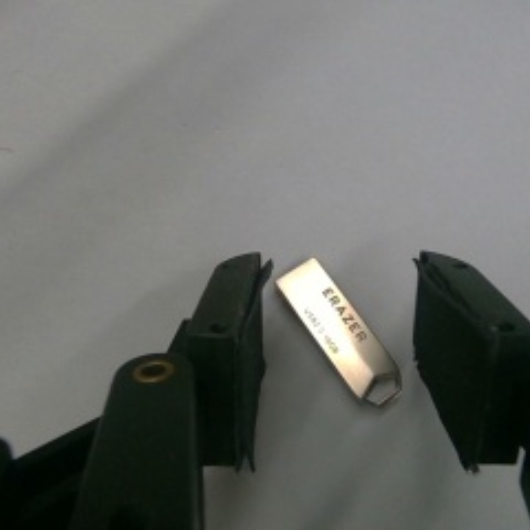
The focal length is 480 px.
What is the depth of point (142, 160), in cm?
13.0
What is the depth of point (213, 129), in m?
0.135
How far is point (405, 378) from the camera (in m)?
0.110
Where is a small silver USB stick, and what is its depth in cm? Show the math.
Position in the image: (336, 330)
Endpoints: (294, 268), (389, 399)
Size in the image = sqrt((389 - 294)^2 + (399 - 268)^2) = 162 px
True size ≈ 3.7 cm
Distance from the camera = focal length * true size / size in the image = 480 * 3.7 / 162 = 11.0 cm
